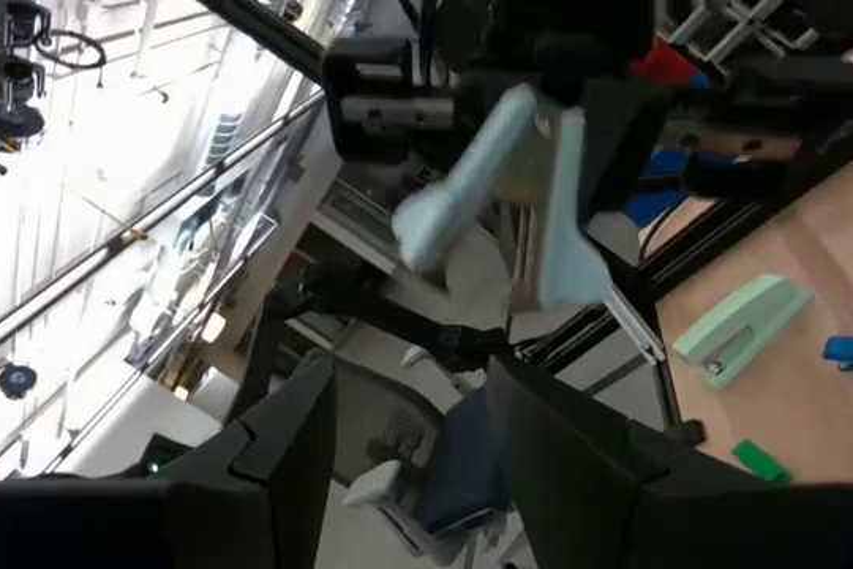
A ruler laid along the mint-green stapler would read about 112 mm.
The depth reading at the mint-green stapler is 491 mm.
